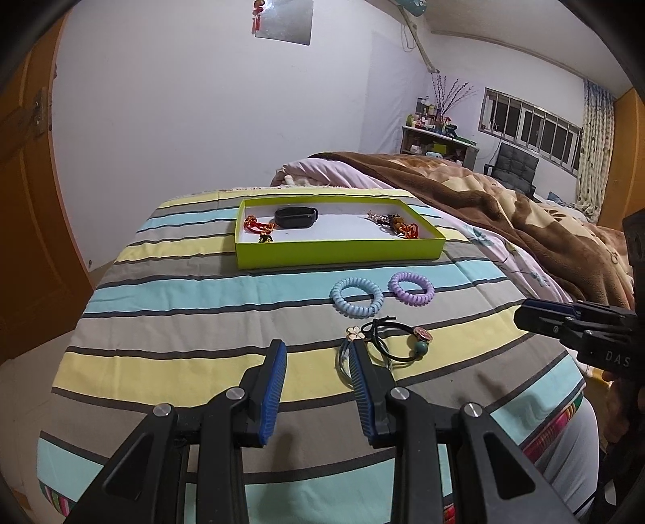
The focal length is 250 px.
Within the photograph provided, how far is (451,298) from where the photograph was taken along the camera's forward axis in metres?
0.268

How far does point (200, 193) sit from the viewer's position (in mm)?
478

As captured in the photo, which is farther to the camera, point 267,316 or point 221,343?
point 267,316

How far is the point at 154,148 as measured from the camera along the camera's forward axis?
0.880 metres

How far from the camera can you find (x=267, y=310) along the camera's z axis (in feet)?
0.760

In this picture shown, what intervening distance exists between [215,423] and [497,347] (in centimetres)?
26.7

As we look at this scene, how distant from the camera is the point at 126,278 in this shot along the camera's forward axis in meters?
0.243

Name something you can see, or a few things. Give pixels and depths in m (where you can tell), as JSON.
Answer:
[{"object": "blue coil tie", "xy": [356, 295]}, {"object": "brown blanket", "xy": [503, 218], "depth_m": 0.636}, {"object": "striped cover", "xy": [181, 306], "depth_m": 0.223}, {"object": "green tray", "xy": [339, 252], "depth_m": 0.289}, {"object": "black band", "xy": [296, 216]}, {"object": "purple coil tie", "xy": [411, 287]}]

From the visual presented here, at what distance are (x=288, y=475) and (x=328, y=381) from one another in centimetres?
7.9

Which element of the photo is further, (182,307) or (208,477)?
(182,307)

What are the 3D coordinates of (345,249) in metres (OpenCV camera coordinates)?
(0.030, -0.037, 0.287)

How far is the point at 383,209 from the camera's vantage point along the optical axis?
1.417 ft

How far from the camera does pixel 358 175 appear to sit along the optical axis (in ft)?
2.269

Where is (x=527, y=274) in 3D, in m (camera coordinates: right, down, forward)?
(0.525, -0.017, 0.462)

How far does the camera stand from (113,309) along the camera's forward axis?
8.00 inches

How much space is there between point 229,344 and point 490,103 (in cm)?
300.4

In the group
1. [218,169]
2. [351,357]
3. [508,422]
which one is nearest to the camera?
[351,357]

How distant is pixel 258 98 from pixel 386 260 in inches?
52.83
